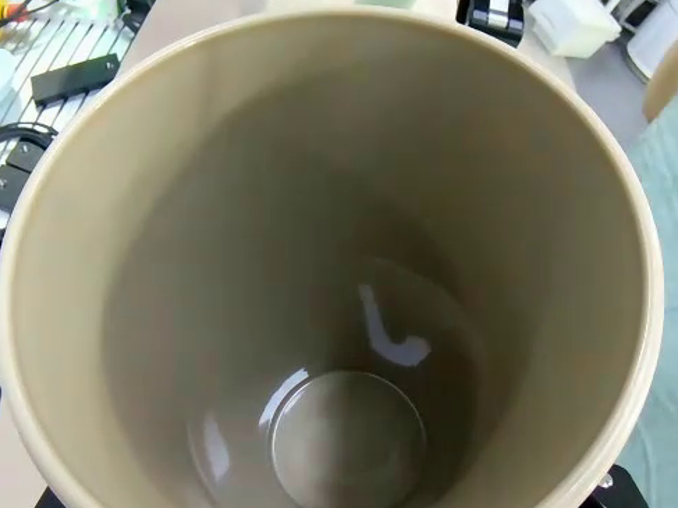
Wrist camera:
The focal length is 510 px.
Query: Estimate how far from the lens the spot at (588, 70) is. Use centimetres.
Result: Roughly 240.4 cm.
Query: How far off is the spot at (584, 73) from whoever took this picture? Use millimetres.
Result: Roughly 2374 mm.
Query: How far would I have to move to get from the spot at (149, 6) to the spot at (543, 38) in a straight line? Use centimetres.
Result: Roughly 221.3 cm.
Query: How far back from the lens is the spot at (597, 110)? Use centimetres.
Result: Roughly 225.3 cm.
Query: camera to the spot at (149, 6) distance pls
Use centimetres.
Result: Roughly 75.9 cm.
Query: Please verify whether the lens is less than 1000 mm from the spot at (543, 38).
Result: No.
